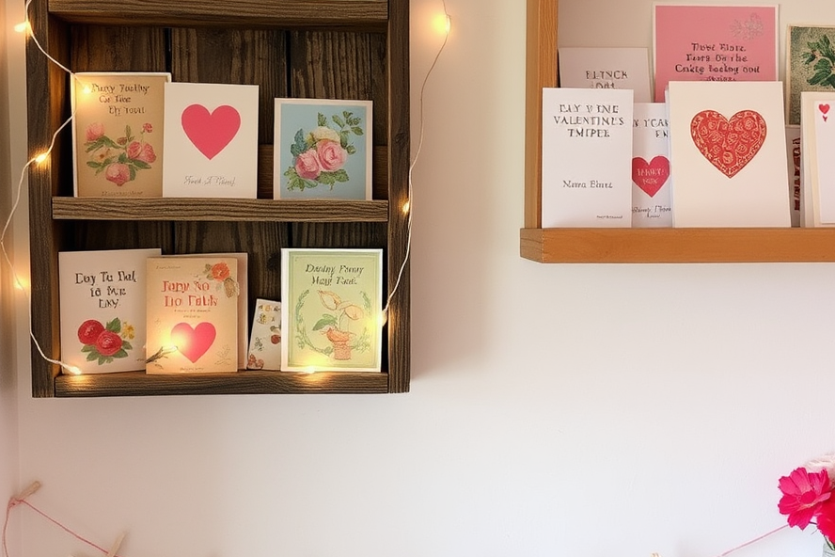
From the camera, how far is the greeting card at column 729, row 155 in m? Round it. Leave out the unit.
1.4
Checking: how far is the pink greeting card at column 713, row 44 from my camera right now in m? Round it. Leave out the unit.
1.5
